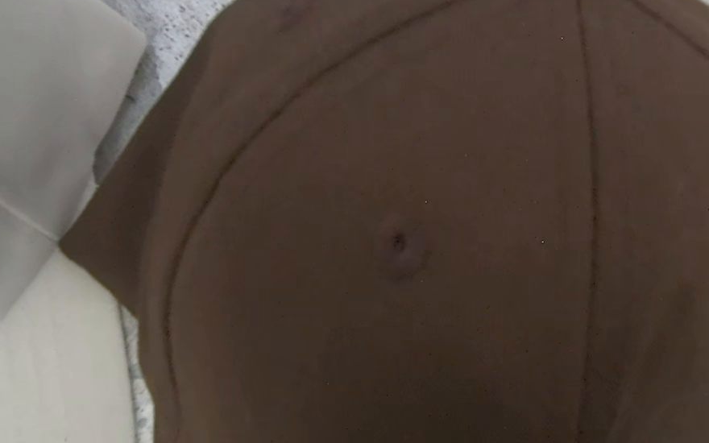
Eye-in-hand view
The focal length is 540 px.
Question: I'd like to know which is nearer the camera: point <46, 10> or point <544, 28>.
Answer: point <544, 28>

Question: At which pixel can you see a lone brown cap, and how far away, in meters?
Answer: <482, 236>, 0.081 meters

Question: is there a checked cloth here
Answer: no

